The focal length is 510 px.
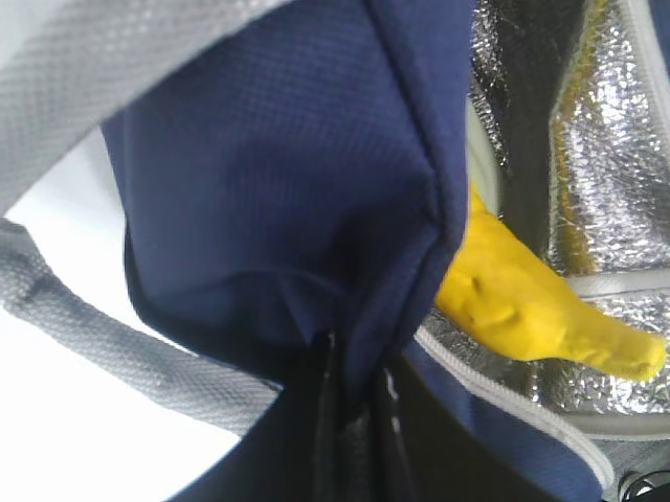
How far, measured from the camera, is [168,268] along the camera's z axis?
0.133 meters

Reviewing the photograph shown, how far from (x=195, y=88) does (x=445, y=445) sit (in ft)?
0.265

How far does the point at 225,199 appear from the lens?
0.118 metres

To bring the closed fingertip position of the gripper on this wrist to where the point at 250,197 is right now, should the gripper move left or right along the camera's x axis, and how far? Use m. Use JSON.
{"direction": "left", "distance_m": 0.022}

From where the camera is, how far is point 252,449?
0.240 ft

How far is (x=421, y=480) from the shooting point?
0.064 metres

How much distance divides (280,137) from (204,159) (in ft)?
0.061

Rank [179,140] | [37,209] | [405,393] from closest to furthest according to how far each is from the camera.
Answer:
[405,393] < [179,140] < [37,209]

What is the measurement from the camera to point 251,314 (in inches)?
5.46

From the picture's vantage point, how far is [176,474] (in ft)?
0.914

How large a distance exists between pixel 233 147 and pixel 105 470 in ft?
0.755

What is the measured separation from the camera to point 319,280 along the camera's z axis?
0.413 ft

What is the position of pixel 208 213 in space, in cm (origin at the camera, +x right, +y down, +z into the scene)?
(-3.0, -0.5, 12.2)

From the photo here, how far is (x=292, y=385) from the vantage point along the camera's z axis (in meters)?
0.092

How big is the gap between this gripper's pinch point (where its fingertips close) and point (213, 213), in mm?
51

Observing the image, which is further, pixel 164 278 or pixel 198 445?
pixel 198 445

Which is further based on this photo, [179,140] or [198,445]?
[198,445]

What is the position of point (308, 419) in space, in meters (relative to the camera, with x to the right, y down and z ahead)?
(-0.004, 0.029, 0.081)

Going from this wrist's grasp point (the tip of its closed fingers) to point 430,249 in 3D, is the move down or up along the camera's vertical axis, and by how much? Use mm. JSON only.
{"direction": "up", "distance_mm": 32}

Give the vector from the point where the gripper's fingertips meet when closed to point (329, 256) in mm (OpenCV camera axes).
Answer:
(-4, -30, 4)

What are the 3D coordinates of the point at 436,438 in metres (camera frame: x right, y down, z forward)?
(0.015, 0.029, 0.074)

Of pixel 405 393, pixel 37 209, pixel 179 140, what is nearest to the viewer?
pixel 405 393

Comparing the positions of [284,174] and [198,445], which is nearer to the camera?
[284,174]

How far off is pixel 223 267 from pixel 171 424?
0.593 ft

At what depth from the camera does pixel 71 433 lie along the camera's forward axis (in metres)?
0.258

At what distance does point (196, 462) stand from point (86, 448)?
5.6 cm
